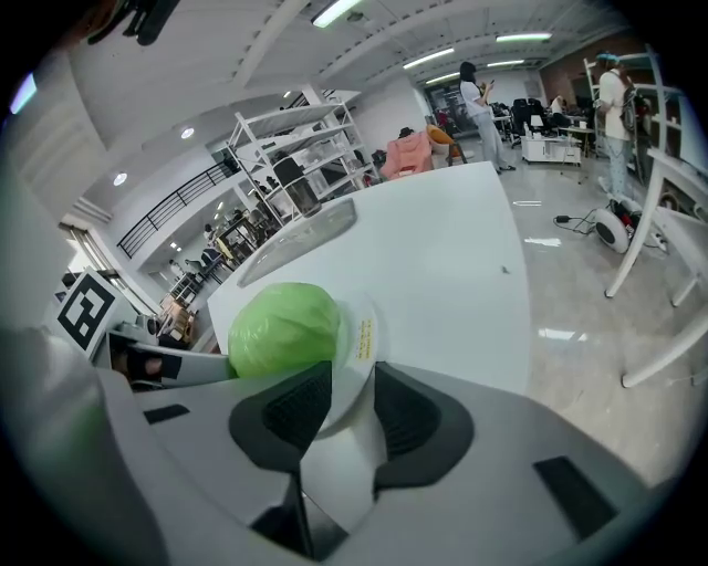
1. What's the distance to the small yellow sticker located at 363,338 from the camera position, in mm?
126 mm.
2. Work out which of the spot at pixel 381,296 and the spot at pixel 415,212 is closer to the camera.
The spot at pixel 381,296.
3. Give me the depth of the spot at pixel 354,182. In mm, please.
3261 mm.
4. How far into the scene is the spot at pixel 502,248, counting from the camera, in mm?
127 mm.
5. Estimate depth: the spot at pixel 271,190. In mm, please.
1940 mm.
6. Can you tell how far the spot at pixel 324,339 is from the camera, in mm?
120 mm.
